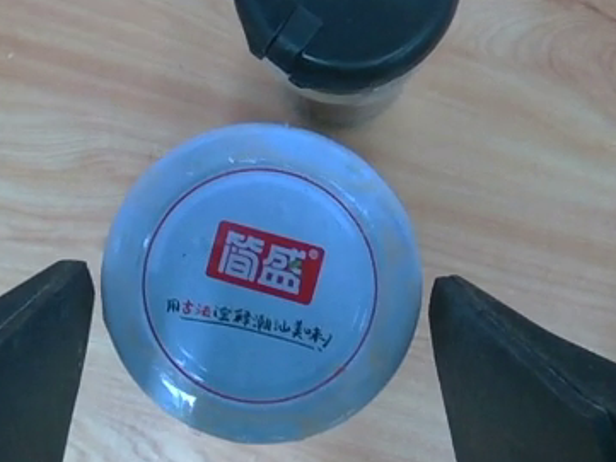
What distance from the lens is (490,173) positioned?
0.232m

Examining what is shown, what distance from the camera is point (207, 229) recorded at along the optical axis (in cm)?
13.7

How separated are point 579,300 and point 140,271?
150 mm

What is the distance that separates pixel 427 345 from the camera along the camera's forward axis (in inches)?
9.27

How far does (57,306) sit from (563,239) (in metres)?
0.164

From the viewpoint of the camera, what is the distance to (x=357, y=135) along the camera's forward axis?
23.3 cm

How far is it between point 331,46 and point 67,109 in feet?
0.437

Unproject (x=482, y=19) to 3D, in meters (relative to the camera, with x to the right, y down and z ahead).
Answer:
(0.054, -0.066, 0.230)

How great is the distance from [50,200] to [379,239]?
0.137m

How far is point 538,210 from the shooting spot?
23.3 centimetres

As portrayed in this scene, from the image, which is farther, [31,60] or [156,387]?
[31,60]

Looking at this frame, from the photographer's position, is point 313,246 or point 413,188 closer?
point 313,246

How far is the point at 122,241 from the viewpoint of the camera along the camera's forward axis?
5.43 inches

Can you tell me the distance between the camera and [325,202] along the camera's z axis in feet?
0.451

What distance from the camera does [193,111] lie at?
23.2 cm

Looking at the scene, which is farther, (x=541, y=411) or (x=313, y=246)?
(x=313, y=246)

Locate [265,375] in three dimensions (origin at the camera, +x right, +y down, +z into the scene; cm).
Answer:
(-0.8, 2.7, 13.9)

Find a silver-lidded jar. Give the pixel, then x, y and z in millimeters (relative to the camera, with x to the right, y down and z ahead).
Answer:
[261, 340], at (-9, 20, 139)
